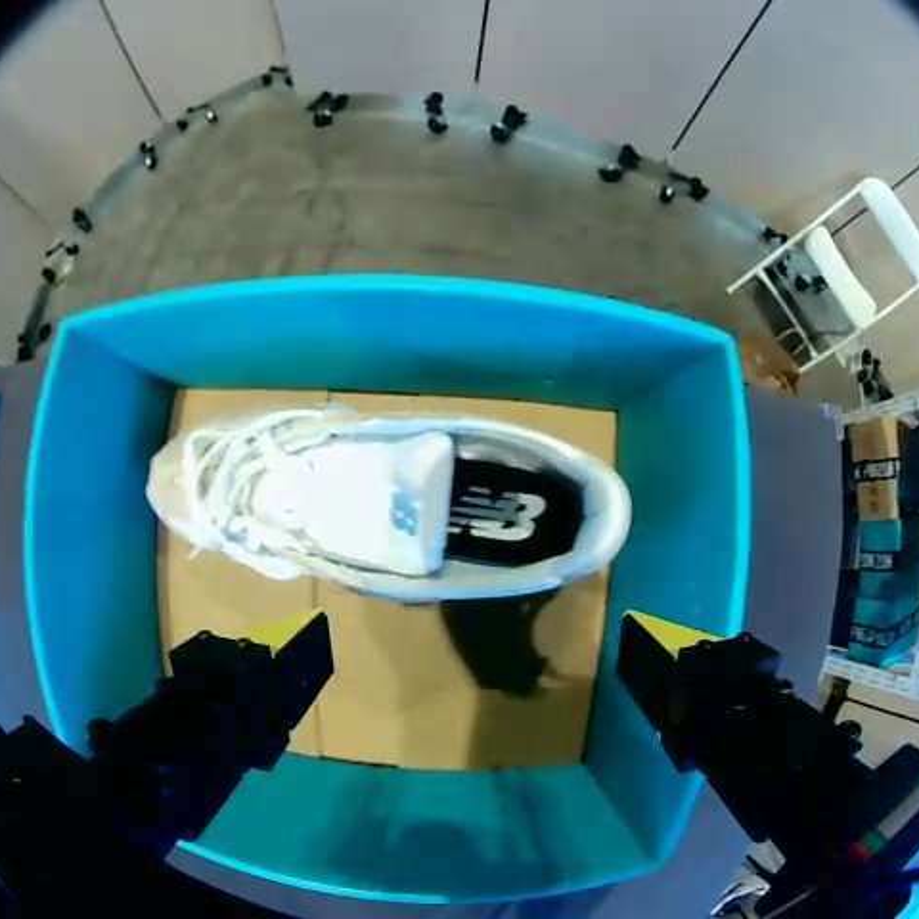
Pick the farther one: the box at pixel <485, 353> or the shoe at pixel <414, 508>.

box

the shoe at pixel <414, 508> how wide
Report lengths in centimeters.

8.1

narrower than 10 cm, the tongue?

yep

